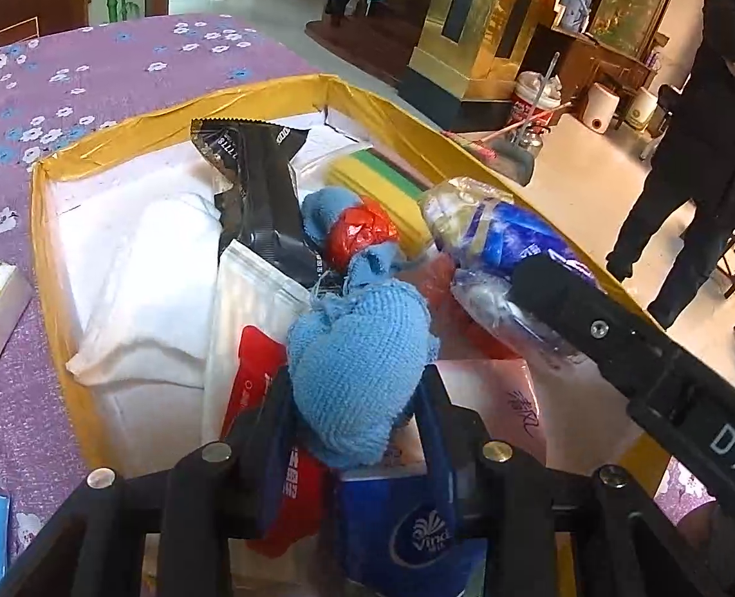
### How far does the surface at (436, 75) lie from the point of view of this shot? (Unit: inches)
74.4 in

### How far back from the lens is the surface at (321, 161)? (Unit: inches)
9.2 in

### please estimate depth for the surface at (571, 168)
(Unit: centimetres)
215.2 cm

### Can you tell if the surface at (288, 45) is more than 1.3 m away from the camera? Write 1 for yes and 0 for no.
1

